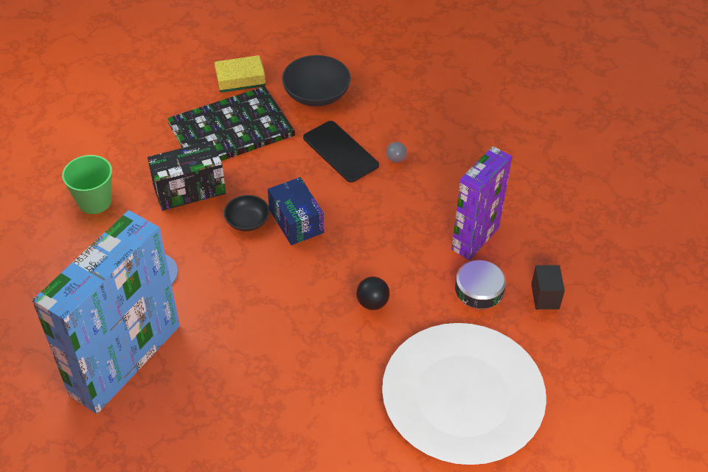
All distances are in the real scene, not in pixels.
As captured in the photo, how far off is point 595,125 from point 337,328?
0.707 metres

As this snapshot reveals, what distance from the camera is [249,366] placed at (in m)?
1.690

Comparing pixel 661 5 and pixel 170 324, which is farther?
pixel 661 5

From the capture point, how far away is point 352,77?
2143mm

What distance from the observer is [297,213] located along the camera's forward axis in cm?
182.6

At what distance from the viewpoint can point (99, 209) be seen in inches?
74.39

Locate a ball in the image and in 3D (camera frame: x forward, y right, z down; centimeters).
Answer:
[396,152], at (195.8, 8.0, -15.8)

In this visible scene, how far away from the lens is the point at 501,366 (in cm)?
168.6

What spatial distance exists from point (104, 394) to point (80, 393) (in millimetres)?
37

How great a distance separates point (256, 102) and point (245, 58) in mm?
114

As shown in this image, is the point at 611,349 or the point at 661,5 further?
the point at 661,5

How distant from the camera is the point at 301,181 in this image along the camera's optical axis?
6.150 feet

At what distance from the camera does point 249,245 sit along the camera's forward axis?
1.853 m

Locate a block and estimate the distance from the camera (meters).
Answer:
(547, 287), 1.734 meters

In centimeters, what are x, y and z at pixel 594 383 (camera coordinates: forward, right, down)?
(167.6, 38.9, 23.9)

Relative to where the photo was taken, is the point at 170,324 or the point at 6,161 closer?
the point at 170,324

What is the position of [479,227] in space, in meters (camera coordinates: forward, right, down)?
(1.789, 0.217, -0.015)

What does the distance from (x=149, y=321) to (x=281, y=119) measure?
57.0 centimetres

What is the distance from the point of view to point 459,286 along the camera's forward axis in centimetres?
176.0
